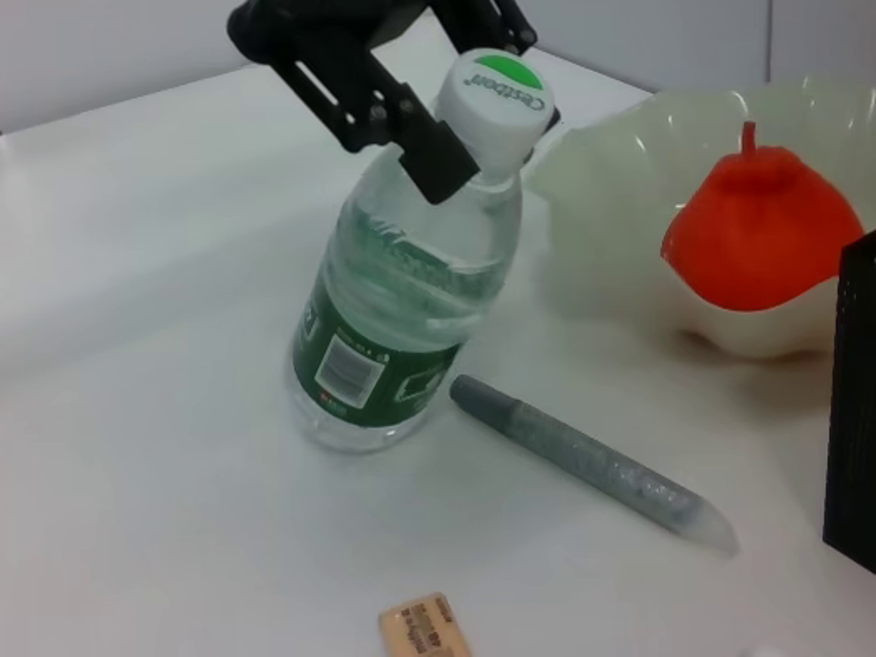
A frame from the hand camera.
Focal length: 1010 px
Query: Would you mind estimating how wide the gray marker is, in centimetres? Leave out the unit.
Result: 1.4
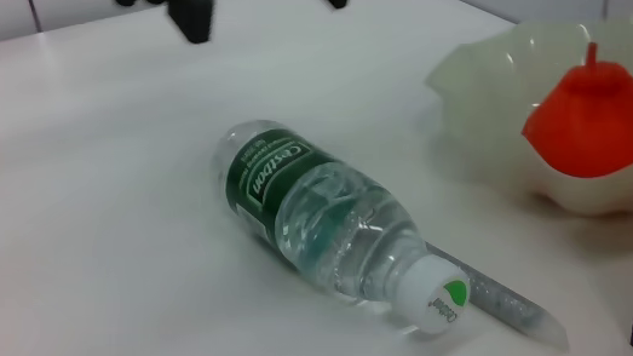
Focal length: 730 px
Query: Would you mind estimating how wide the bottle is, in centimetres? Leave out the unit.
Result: 5.9
